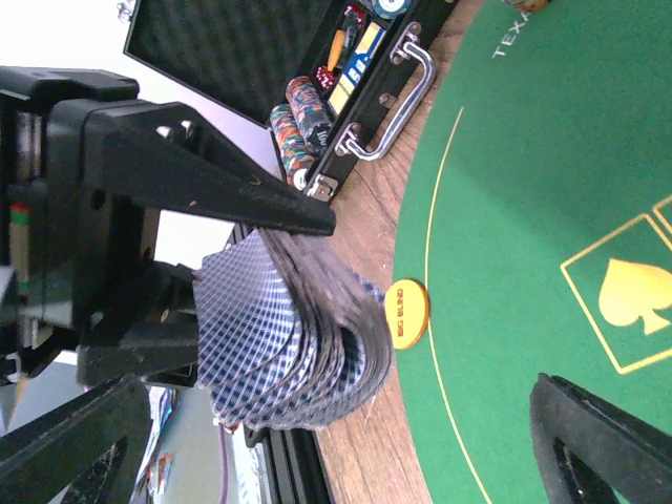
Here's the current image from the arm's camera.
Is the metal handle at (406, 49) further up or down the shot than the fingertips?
Up.
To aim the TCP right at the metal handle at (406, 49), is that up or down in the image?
Up.
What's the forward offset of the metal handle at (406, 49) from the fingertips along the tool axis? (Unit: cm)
Roughly 30.4 cm.
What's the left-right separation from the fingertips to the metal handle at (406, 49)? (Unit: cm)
Right 5.4 cm.
